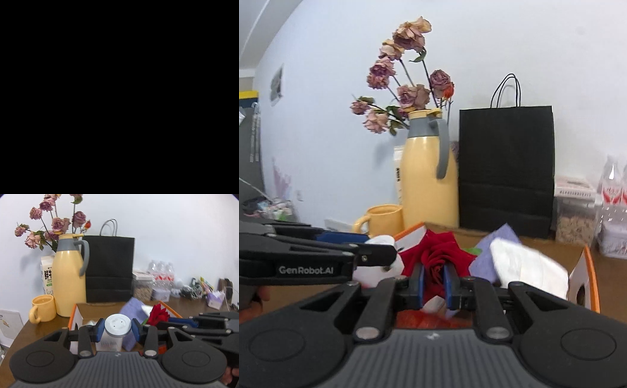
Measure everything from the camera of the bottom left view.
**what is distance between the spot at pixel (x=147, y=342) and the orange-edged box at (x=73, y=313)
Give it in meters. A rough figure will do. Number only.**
0.28

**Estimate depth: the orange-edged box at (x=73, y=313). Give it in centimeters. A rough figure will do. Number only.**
30

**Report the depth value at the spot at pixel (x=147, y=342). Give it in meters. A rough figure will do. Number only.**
0.07

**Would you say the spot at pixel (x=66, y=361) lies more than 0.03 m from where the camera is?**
yes

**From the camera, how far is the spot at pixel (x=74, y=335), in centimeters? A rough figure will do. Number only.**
9

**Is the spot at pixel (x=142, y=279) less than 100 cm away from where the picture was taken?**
yes

